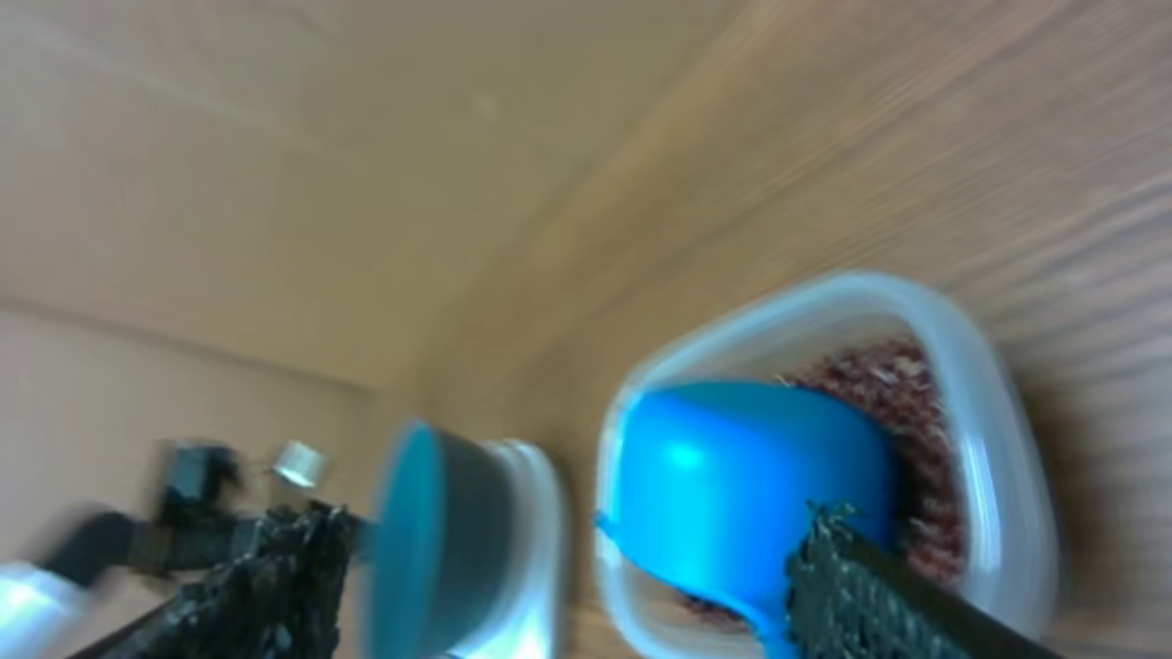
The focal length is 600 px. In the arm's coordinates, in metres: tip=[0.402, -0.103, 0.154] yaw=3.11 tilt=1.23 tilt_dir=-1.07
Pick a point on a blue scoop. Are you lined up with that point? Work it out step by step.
Blue scoop: pixel (742, 449)
Going straight down, the gripper lands at: (1025, 602)
Error right in the picture: about -0.026 m
Error up in the picture: about 0.037 m
Picture right, in the arm's axes = (cos(yaw), sin(yaw)) = (cos(3.11), sin(3.11)) = (-1.000, 0.032)
Picture up, in the arm's axes = (-sin(yaw), cos(yaw)) = (-0.032, -1.000)
Move = error right * picture right + error up * picture up = -0.026 * (-1.000, 0.032) + 0.037 * (-0.032, -1.000) = (0.025, -0.038) m
Target = tip + move = (0.402, -0.103) + (0.025, -0.038) = (0.427, -0.141) m
Distance to move = sqrt(0.025^2 + (-0.038)^2) = 0.045 m
Lined up (within 0.02 m)? 0.045 >= 0.02, so no
